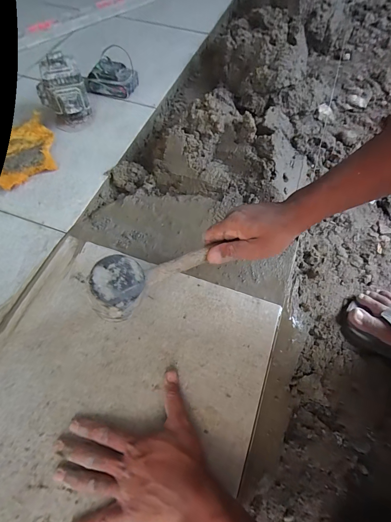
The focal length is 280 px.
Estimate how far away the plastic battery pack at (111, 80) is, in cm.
71.5
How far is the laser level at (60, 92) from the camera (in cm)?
61.6
